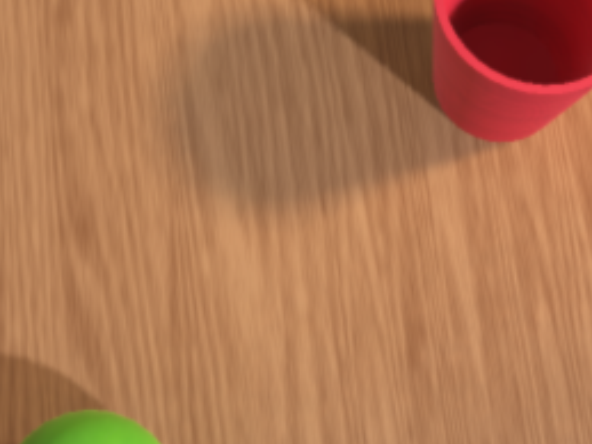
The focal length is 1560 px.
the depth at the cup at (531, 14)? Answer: ~60.0 cm
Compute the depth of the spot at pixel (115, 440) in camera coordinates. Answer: ~51.9 cm
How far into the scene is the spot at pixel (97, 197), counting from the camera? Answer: ~59.1 cm
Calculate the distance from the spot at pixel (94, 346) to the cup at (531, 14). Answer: ~20.8 cm
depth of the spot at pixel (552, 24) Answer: ~59.6 cm
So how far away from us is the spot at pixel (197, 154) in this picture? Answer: ~59.7 cm
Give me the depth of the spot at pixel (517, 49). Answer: ~60.9 cm
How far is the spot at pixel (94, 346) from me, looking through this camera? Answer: ~57.7 cm
